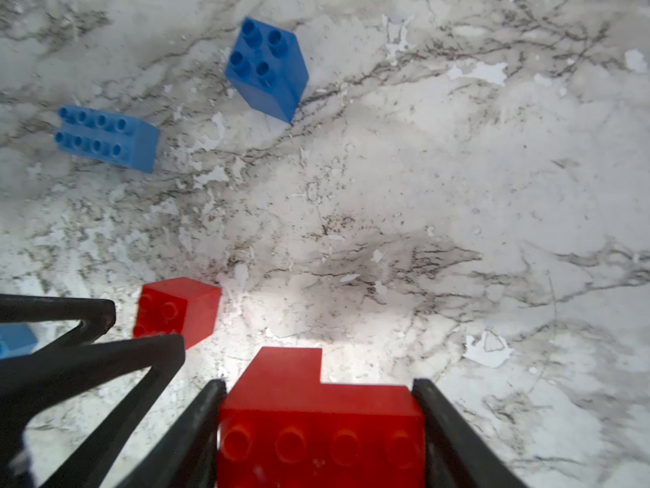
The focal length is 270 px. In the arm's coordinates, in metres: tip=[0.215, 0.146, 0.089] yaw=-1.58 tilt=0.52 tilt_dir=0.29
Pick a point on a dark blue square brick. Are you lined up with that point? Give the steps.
Dark blue square brick: at (265, 70)
Where the gripper would land: (314, 399)
Error right in the image ≈ -0.034 m
Error up in the image ≈ 0.140 m
Image right, in the arm's axes = (cos(yaw), sin(yaw)) = (cos(-1.58), sin(-1.58)) = (-0.009, -1.000)
Image up, in the arm's axes = (-sin(yaw), cos(yaw)) = (1.000, -0.009)
Move = error right × image right + error up × image up = -0.034 × (-0.009, -1.000) + 0.140 × (1.000, -0.009) = (0.140, 0.033) m
Target = tip + move = (0.215, 0.146) + (0.140, 0.033) = (0.355, 0.179) m
Distance to move = √(0.140² + 0.033²) = 0.144 m
Lined up (within 0.02 m)? 0.144 ≥ 0.02, so no
